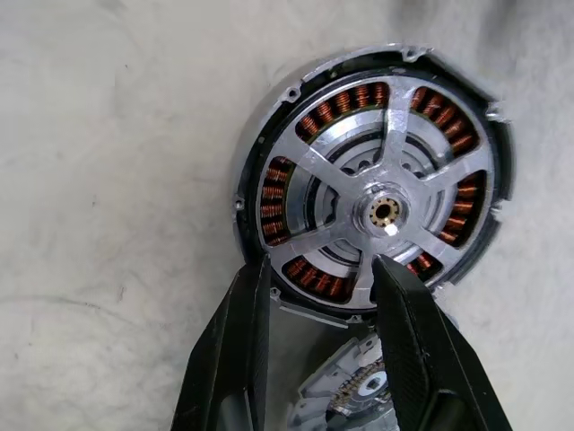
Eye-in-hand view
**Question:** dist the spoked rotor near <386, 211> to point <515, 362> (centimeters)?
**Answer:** 16.9

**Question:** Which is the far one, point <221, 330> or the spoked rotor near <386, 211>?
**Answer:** spoked rotor near <386, 211>

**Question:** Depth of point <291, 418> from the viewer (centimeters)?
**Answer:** 13.2

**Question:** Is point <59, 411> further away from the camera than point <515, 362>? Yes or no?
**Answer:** No.

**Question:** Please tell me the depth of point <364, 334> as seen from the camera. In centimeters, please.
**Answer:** 12.8

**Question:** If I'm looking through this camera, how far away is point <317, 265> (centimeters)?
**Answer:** 11.4

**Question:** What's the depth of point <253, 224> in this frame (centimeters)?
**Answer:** 10.7

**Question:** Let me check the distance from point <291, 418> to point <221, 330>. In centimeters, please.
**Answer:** 8.3

